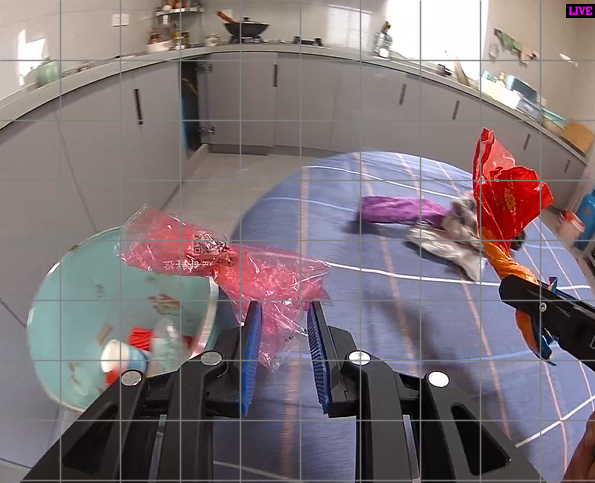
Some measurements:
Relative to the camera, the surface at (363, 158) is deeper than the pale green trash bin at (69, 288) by seven inches.
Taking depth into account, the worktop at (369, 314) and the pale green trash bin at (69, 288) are thirteen inches apart.
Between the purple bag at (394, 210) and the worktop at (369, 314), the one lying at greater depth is the purple bag.
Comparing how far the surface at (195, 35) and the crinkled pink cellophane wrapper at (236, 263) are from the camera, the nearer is the crinkled pink cellophane wrapper at (236, 263).
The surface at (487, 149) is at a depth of five inches.
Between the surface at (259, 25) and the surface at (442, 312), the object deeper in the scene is the surface at (259, 25).
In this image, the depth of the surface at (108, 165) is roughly twenty-seven inches.
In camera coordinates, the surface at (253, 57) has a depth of fifty-one inches.
